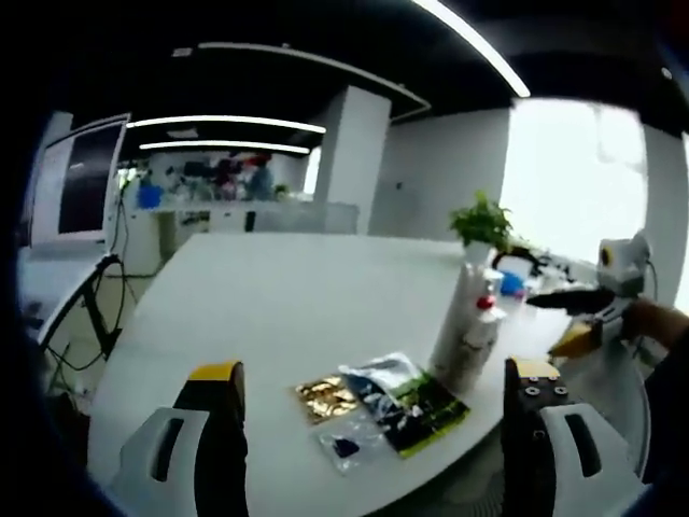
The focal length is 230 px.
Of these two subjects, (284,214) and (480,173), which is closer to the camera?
(284,214)

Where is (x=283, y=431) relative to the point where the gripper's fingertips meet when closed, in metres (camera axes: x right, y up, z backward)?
(-0.085, -0.124, -0.058)

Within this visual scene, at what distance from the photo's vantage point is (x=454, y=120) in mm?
2402

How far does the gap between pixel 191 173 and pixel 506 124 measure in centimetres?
567.5

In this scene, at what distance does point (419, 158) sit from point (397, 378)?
324.0cm

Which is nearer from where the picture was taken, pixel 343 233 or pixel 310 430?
pixel 310 430

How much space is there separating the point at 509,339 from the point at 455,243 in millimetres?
1467

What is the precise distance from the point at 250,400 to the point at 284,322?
187 millimetres

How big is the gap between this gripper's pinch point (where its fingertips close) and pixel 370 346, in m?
0.26

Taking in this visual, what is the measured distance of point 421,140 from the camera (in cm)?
289.7

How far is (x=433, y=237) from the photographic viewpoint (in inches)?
114.23

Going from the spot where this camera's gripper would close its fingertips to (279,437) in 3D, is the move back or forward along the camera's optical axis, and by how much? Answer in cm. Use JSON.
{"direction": "forward", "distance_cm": 4.9}

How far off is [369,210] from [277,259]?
2.50 metres

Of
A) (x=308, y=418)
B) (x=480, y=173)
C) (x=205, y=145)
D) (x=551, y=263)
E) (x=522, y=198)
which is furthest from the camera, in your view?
(x=205, y=145)

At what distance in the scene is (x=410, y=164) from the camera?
309.8cm

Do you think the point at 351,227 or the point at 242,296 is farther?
the point at 351,227

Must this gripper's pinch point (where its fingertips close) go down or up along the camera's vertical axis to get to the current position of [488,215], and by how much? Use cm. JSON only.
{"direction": "up", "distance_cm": 29.7}

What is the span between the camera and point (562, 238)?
157.9 centimetres

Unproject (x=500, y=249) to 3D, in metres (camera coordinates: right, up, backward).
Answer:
(0.669, 0.080, -1.010)

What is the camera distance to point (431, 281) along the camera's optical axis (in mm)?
735

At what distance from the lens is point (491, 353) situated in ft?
1.20

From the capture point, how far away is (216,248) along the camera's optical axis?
72.4 centimetres

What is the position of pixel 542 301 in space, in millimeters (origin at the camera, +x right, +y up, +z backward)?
(257, -52, -260)

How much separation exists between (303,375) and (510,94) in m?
3.11

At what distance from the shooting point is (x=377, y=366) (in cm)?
31.4

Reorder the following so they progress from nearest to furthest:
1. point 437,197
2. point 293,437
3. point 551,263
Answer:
1. point 293,437
2. point 551,263
3. point 437,197

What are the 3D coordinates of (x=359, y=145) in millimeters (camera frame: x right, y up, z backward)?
(-99, 1519, -2634)
